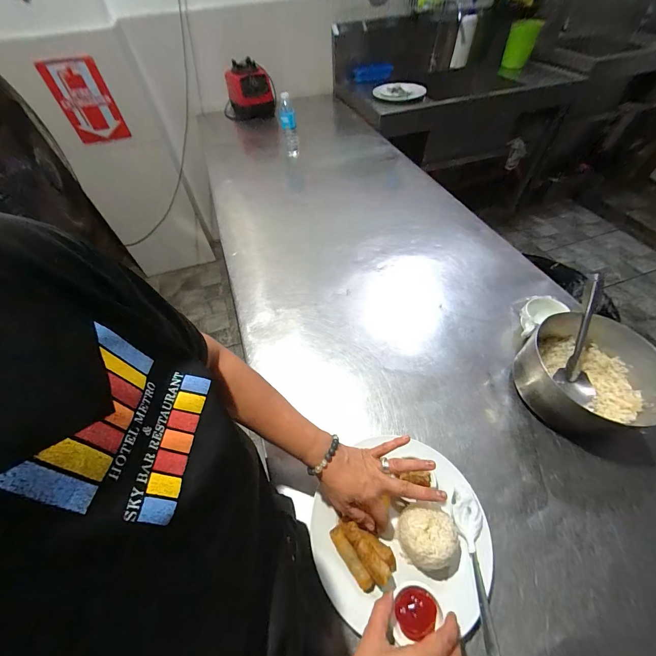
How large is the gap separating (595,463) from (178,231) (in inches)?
83.35

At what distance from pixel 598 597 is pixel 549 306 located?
49.4 centimetres

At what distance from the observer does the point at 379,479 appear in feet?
1.361

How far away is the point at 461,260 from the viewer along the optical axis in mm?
823

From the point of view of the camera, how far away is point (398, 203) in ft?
3.542

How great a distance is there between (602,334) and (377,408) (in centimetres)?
45.9

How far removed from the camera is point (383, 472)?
42.4 centimetres

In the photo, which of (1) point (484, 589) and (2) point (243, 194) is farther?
(2) point (243, 194)

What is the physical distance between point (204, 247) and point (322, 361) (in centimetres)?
164.0

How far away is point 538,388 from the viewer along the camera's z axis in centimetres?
52.0

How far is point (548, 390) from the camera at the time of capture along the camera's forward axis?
50.2 centimetres

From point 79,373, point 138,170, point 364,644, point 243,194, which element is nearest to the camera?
point 79,373

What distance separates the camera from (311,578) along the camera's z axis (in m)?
0.438

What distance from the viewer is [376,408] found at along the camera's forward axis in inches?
22.89

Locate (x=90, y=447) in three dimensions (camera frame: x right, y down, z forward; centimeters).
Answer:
(-12.2, 6.2, 15.1)

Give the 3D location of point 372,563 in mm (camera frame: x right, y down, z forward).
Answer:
(60, 320, 397)

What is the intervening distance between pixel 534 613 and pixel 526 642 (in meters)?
0.035

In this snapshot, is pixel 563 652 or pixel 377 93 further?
pixel 377 93

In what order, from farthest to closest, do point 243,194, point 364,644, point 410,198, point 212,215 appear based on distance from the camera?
point 212,215
point 243,194
point 410,198
point 364,644

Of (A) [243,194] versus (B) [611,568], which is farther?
(A) [243,194]

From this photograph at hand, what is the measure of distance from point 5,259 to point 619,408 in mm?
795

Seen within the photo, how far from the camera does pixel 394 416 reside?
570 millimetres

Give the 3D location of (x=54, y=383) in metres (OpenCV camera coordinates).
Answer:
(-0.139, 0.028, 0.148)
